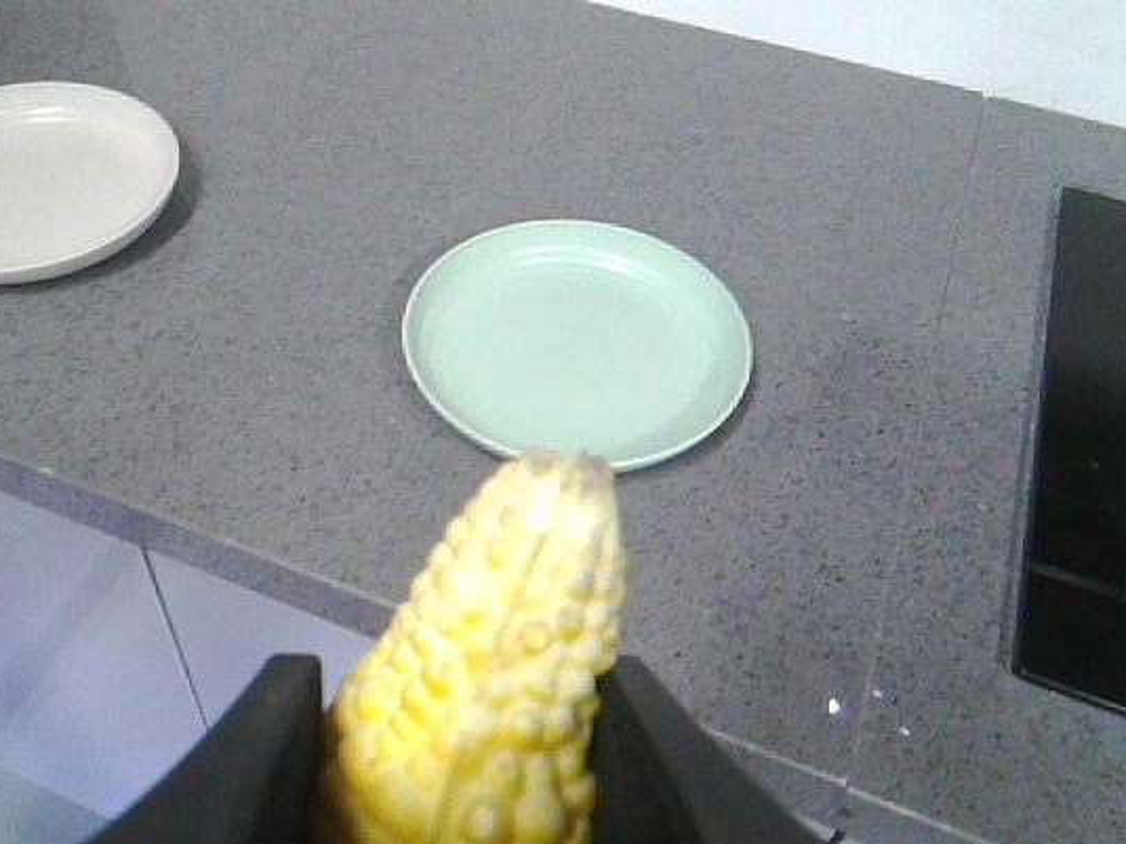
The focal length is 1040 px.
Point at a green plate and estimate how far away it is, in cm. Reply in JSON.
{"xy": [558, 335], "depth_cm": 62.4}
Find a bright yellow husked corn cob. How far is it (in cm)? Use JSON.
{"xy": [455, 788], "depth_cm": 10.1}
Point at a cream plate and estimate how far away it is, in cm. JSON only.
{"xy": [11, 184], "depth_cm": 70.0}
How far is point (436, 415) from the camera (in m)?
0.589
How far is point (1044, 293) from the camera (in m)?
0.667
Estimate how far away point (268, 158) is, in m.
0.735
